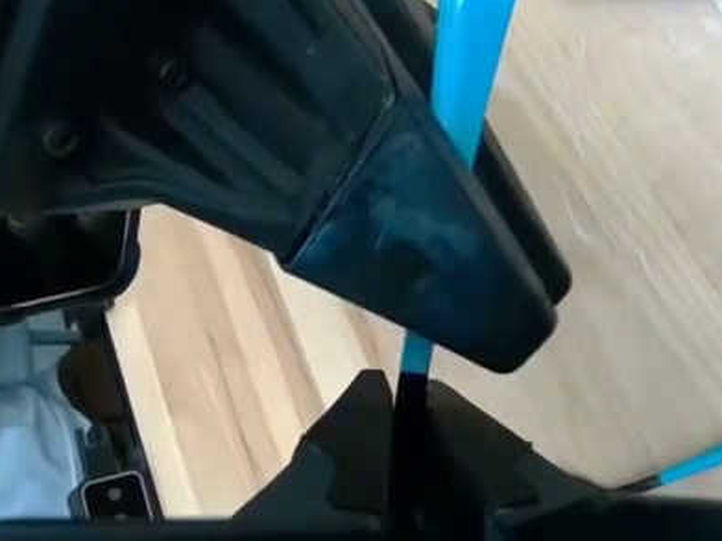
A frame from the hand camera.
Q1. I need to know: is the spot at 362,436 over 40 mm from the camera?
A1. Yep

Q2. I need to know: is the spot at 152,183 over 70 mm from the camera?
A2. Yep

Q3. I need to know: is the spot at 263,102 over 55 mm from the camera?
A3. Yep

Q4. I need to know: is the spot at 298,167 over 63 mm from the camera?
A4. Yep

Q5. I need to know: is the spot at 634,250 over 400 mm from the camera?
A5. Nope

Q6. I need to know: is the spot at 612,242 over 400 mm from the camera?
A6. Nope

